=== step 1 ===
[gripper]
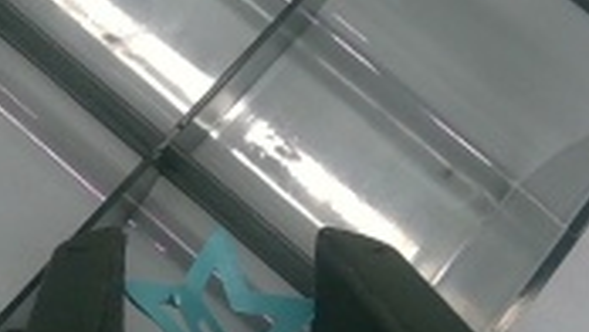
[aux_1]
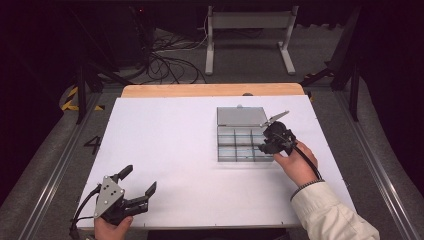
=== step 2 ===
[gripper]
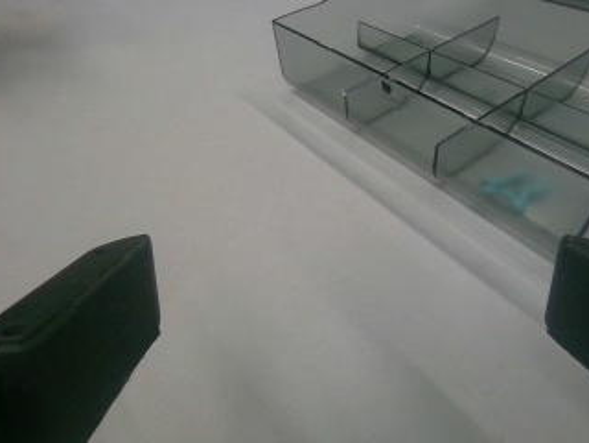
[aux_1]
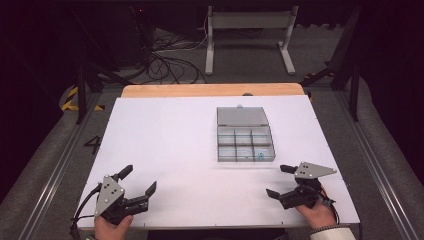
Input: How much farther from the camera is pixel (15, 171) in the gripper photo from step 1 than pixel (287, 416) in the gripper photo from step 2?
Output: 1.0 inches
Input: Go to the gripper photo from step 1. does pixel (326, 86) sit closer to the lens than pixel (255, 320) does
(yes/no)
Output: no
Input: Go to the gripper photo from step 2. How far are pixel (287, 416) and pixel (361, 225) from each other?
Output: around 3.2 inches
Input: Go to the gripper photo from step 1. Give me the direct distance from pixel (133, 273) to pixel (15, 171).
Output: around 1.3 inches
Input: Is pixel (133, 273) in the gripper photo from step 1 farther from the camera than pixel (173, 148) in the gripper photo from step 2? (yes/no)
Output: no
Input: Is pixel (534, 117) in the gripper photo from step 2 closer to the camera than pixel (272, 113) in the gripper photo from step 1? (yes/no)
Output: no
